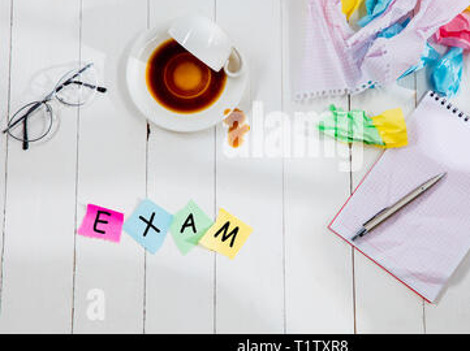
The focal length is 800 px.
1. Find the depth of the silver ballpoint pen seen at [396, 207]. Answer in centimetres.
98cm
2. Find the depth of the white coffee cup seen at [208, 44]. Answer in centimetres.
92cm
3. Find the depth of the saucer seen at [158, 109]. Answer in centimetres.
96cm
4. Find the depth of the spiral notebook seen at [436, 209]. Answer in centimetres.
99cm
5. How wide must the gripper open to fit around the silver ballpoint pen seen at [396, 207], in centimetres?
1cm
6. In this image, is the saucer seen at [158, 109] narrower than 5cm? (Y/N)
N
